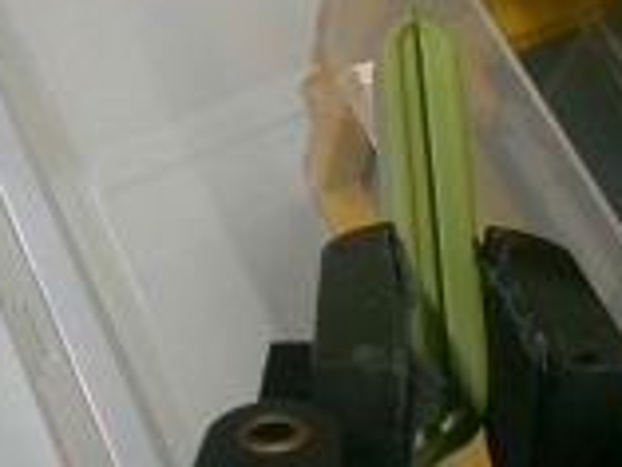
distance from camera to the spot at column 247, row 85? ~20.2 cm
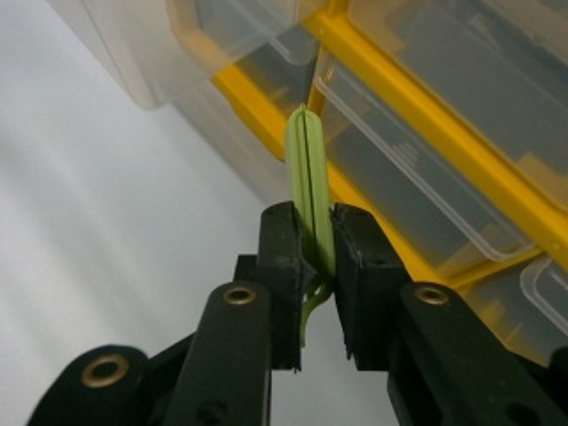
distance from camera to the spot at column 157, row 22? ~10.9 cm
